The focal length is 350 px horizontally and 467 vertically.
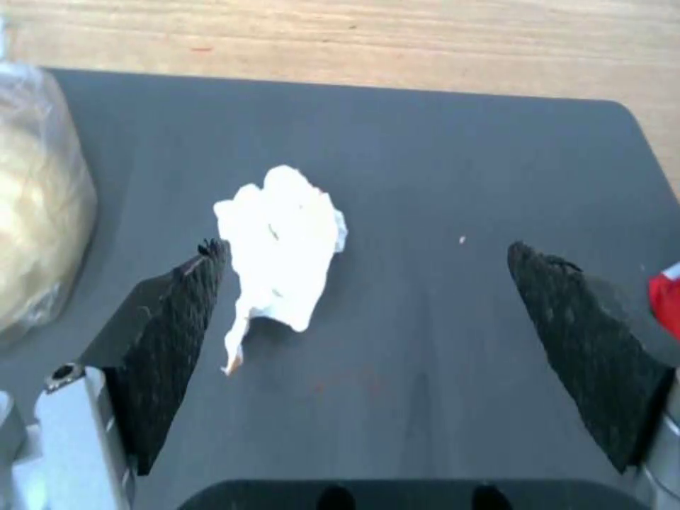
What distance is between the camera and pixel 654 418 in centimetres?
7.1

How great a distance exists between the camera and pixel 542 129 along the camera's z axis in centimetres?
23.4

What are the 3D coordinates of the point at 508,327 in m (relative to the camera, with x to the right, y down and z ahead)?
(0.083, 0.027, 0.171)

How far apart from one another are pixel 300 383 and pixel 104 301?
8.8 cm

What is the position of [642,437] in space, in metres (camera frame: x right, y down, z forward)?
(0.064, 0.029, 0.073)

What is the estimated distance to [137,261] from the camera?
6.10 inches

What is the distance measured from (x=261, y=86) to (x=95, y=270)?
0.117 meters

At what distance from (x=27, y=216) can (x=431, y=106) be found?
8.23 inches

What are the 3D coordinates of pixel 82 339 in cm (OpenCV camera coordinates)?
(-10.6, 2.6, 13.9)

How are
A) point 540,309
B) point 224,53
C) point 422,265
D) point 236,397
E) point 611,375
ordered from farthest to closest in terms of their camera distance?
point 224,53
point 422,265
point 236,397
point 540,309
point 611,375

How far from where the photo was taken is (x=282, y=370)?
0.146 metres

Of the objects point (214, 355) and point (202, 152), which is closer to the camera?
point (214, 355)

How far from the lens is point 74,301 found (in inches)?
5.70

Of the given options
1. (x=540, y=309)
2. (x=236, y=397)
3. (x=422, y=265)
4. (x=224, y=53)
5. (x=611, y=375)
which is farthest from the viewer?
(x=224, y=53)

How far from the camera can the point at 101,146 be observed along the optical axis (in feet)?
0.583

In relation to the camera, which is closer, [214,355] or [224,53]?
[214,355]

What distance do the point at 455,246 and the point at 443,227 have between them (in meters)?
0.010

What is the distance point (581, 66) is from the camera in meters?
0.275

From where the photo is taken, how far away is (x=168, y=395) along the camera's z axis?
8.4 cm

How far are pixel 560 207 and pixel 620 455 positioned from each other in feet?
0.526

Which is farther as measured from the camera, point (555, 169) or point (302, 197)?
point (555, 169)

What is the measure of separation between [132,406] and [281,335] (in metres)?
0.083

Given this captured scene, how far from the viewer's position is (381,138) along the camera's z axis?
0.205 metres
